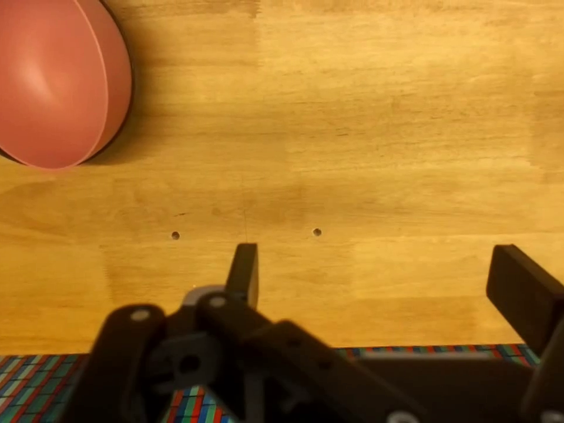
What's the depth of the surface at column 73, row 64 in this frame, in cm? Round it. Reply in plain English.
The camera is separated from the surface at column 73, row 64 by 43 centimetres.
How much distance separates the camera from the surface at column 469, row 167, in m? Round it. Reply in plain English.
From the viewpoint of this photo, the surface at column 469, row 167 is 0.46 metres away.
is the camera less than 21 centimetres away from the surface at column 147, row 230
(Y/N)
N
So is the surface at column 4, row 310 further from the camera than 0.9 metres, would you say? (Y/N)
N
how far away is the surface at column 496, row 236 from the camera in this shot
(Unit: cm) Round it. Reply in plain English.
The depth of the surface at column 496, row 236 is 48 centimetres.
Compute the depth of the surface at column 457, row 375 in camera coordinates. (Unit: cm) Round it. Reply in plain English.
The surface at column 457, row 375 lies at roughly 9 centimetres from the camera.
